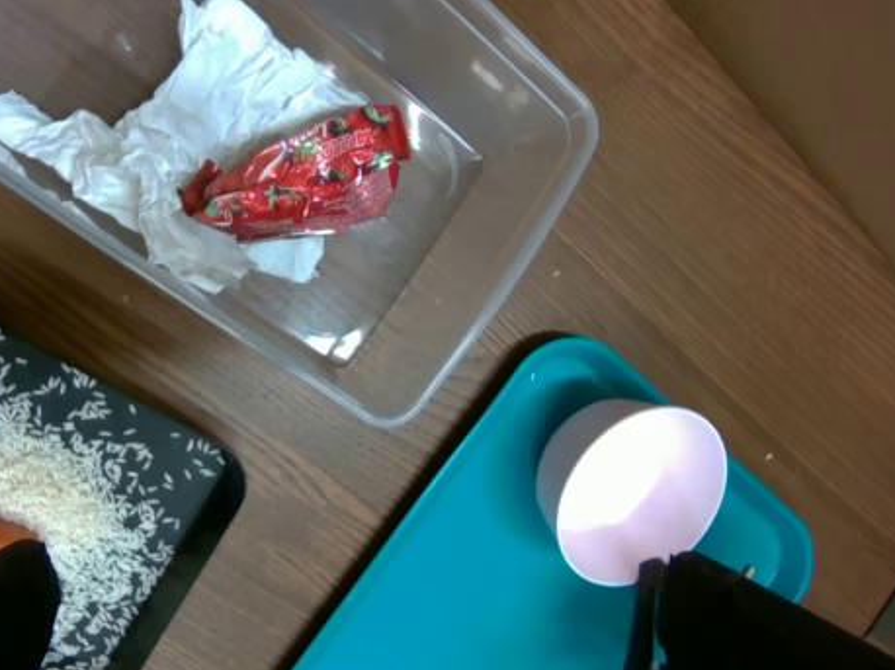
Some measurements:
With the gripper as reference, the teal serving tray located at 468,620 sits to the right.
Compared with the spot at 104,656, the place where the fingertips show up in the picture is higher.
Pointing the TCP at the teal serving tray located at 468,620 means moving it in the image down.
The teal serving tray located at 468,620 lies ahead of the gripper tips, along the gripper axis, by 23.1 cm.
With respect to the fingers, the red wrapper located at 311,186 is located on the left.
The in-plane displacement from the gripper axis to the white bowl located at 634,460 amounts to 17.8 cm to the right and 17.3 cm down.
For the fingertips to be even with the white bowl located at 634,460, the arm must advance 26.9 cm.
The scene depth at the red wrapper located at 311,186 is 30.9 cm.
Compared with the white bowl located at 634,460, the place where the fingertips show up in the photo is lower.
